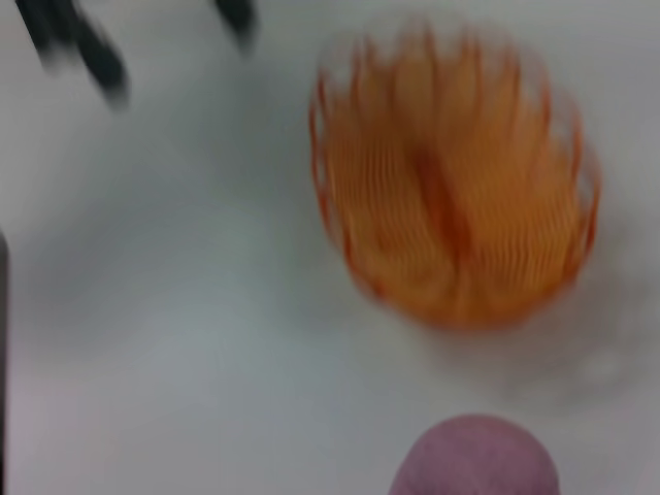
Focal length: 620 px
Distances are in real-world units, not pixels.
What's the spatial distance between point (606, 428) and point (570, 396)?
2.0 centimetres.
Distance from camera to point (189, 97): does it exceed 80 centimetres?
No.
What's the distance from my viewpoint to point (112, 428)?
33.3 centimetres.
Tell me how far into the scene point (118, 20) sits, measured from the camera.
51.1 centimetres.
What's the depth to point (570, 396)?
30.2 centimetres.
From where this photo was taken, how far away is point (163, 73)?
47.0 centimetres.
